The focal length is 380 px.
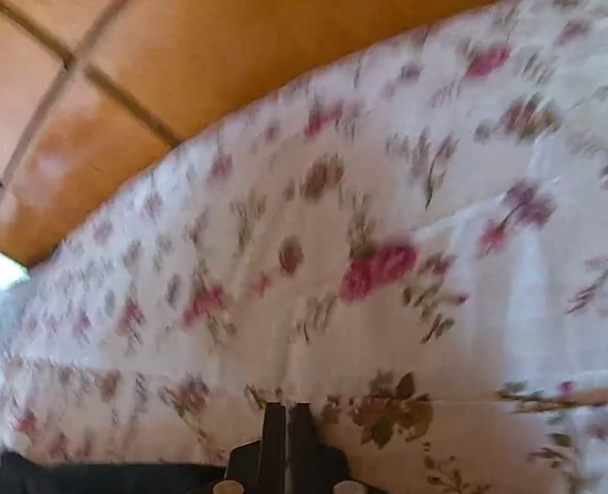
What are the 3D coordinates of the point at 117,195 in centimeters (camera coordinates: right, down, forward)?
(-23.3, -7.3, 44.0)

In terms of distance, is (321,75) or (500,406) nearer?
(500,406)

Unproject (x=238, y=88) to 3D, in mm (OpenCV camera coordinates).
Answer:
(-56, -144, 319)

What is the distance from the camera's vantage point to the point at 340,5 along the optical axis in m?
0.235

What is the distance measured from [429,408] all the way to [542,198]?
79 mm

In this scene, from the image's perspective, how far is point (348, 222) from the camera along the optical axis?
16.1 cm

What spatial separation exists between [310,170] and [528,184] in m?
0.113

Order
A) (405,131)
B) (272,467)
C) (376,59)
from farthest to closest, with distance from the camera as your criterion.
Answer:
1. (376,59)
2. (405,131)
3. (272,467)

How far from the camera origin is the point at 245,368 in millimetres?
151

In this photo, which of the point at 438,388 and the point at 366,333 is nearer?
the point at 438,388

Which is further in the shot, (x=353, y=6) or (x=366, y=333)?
(x=353, y=6)

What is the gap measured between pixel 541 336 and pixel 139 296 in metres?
0.244

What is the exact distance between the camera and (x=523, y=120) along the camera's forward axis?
0.132 meters

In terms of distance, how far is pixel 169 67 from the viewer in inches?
12.17

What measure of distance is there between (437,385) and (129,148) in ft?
1.399

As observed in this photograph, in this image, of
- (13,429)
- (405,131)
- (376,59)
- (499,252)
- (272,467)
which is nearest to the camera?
(272,467)

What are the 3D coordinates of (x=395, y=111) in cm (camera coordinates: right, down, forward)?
(4.7, -7.1, 18.4)

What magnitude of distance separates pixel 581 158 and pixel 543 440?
0.313ft

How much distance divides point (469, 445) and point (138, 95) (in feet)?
1.287

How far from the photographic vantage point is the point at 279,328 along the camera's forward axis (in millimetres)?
152

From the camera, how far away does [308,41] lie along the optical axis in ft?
0.878

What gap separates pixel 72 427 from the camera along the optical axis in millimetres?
222

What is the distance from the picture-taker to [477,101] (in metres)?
0.153
